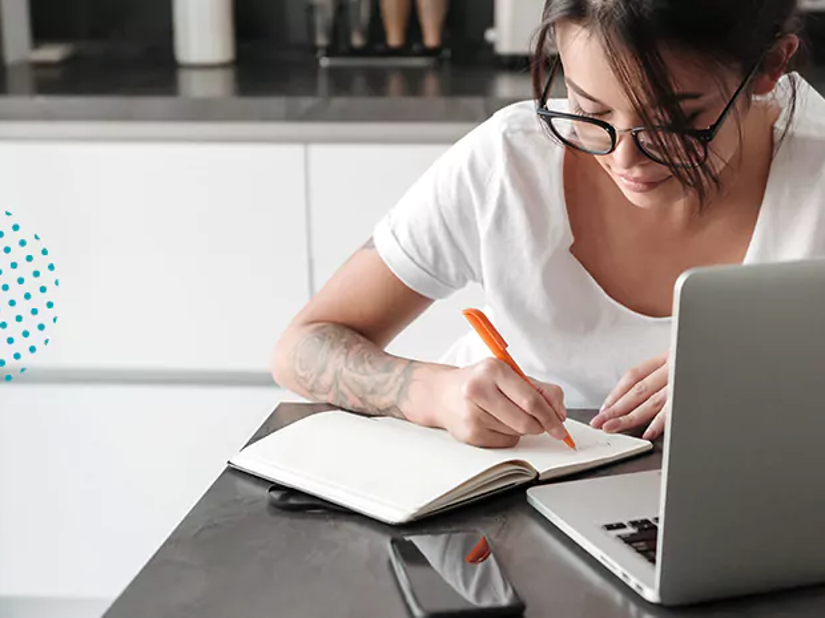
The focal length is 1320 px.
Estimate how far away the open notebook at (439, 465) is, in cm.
105.2
